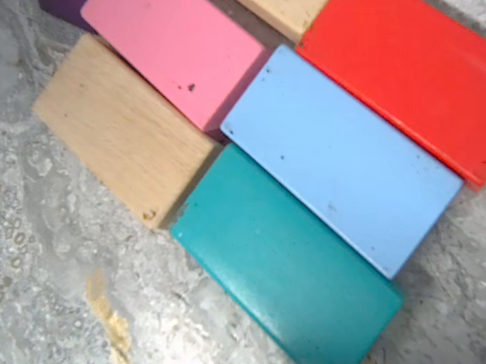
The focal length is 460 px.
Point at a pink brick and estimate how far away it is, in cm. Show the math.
Position in the image: (188, 48)
Endpoints: (144, 77), (207, 1)
Apparent size = √((207 - 144)² + (77 - 1)²) = 99 px
Actual size ≈ 2.8 cm
Distance from the camera = focal length · actual size / apparent size = 460 · 2.8 / 99 = 13.0 cm
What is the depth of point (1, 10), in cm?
17.2
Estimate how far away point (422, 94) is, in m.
0.118
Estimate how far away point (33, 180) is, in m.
0.155
